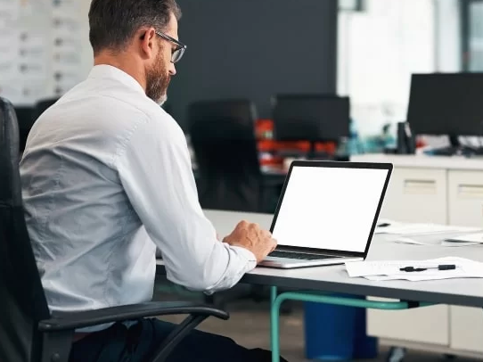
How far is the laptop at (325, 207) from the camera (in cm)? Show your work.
Edges: (260, 265), (392, 165)
Physical size across the view ≈ 40.4 cm
Size in the image = √((392 − 260)² + (265 − 165)²) = 166 px
Focal length ≈ 1030 px
Distance from the camera = focal length × physical size / size in the image = 1030 × 40.4 / 166 = 250.7 cm
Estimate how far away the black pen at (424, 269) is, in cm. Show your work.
Edges: (399, 269), (456, 267)
Physical size across the view ≈ 12.2 cm
Size in the image = √((456 − 399)² + (269 − 267)²) = 57 px
Distance from the camera = focal length × physical size / size in the image = 1030 × 12.2 / 57 = 220.5 cm
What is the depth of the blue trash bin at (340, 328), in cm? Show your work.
Edges: (304, 340), (377, 340)
Physical size across the view ≈ 31.8 cm
Size in the image = 377 − 304 = 73 px
Distance from the camera = focal length × physical size / size in the image = 1030 × 31.8 / 73 = 448.7 cm
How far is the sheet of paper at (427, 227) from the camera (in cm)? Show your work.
Edges: (377, 223), (480, 230)
Physical size across the view ≈ 30.4 cm
Size in the image = √((480 − 377)² + (230 − 223)²) = 103 px
Distance from the camera = focal length × physical size / size in the image = 1030 × 30.4 / 103 = 304.0 cm
